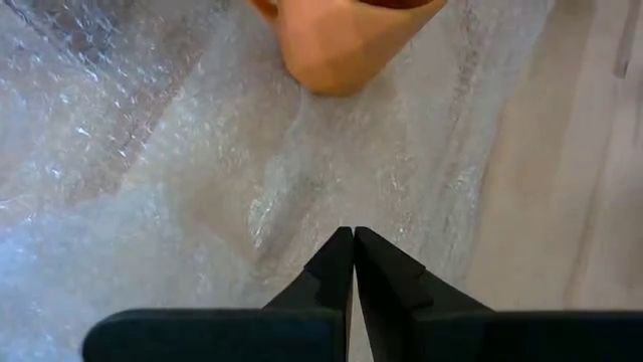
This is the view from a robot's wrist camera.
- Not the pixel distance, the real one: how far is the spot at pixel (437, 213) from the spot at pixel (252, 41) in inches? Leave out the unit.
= 7.2
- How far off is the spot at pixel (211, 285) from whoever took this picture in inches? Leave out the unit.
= 7.8
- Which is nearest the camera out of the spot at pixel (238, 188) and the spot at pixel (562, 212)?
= spot at pixel (238, 188)
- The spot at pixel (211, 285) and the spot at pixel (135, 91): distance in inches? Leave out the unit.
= 5.3
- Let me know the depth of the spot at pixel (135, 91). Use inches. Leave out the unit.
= 8.2
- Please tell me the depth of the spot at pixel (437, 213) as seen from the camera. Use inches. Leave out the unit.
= 9.5
